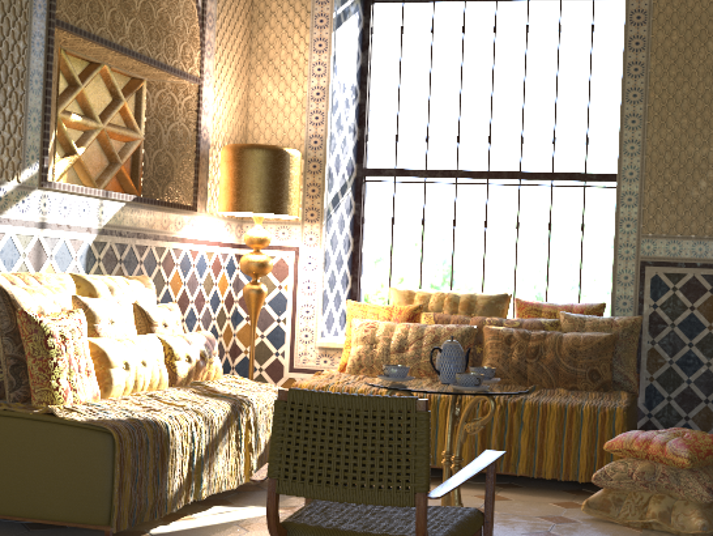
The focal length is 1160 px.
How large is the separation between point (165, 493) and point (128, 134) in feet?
12.1

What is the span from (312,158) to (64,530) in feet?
16.7

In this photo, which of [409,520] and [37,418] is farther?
[37,418]

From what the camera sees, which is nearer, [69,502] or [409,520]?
[409,520]

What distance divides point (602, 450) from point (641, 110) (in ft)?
10.5

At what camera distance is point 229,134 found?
11205mm

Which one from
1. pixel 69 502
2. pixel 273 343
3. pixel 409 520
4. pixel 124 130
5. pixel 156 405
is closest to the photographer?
pixel 409 520

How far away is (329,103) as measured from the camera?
11.3 meters

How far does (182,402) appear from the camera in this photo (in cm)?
803

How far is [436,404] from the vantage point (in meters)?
9.56

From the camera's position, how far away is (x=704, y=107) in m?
10.2

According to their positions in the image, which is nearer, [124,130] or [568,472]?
[568,472]

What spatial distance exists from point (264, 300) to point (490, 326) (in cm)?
209

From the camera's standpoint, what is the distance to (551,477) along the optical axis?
9.25 meters

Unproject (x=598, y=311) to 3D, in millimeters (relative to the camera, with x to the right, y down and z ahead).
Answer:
(2191, 396, 10349)

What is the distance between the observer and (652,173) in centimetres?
1037

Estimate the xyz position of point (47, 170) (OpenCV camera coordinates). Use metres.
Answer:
(-2.17, -0.68, 8.27)

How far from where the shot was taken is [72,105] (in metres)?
9.15

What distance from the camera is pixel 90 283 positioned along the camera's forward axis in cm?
853

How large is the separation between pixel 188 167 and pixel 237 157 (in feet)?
1.51

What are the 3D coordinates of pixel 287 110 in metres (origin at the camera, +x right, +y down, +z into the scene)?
(-0.67, -1.55, 11.46)

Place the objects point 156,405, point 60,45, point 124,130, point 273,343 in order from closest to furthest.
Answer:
point 156,405, point 60,45, point 124,130, point 273,343

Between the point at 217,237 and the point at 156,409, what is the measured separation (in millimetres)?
3730
